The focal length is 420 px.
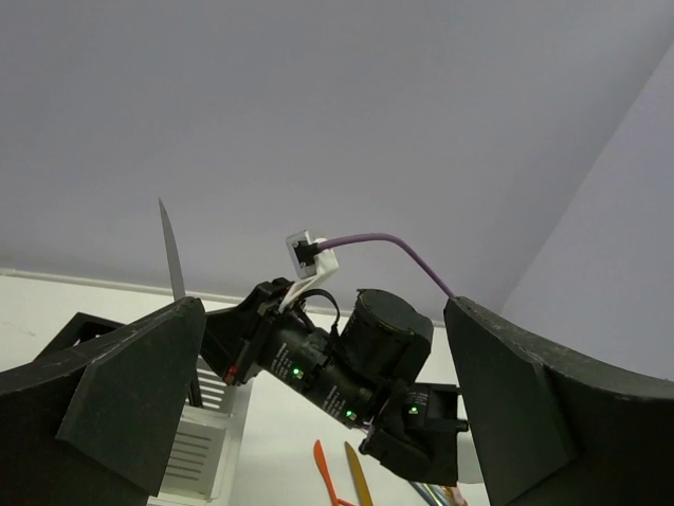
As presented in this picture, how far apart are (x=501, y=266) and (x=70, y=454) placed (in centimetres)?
107.2

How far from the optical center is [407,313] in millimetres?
346

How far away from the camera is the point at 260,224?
79.2cm

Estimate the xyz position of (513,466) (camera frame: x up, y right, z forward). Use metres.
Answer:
(-0.047, 0.039, 0.090)

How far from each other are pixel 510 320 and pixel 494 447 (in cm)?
109.5

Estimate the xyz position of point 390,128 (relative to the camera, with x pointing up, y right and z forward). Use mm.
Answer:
(228, 99, 762)

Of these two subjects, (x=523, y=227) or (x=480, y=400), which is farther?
(x=523, y=227)

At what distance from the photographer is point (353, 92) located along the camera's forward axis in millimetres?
707

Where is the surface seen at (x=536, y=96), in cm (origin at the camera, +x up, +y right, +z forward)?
(30.7, 39.4, 81.1)

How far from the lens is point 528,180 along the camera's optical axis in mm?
918

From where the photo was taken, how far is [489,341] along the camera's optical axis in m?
0.10

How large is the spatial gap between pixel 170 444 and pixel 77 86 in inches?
25.16

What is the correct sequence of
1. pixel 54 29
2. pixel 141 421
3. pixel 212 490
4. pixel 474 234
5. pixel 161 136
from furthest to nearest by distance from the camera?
pixel 474 234 > pixel 161 136 > pixel 54 29 > pixel 212 490 > pixel 141 421

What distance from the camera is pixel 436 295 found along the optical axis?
1.04 meters

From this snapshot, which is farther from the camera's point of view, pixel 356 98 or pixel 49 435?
pixel 356 98

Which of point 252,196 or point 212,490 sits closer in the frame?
point 212,490

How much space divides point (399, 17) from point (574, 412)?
0.72 m

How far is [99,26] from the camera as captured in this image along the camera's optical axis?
55.9cm

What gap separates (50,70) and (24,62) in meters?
0.03

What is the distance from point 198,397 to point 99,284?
0.42m

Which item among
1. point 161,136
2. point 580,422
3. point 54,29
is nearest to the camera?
point 580,422

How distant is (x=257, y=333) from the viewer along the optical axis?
1.184ft

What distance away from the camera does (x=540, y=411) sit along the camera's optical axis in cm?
7.8
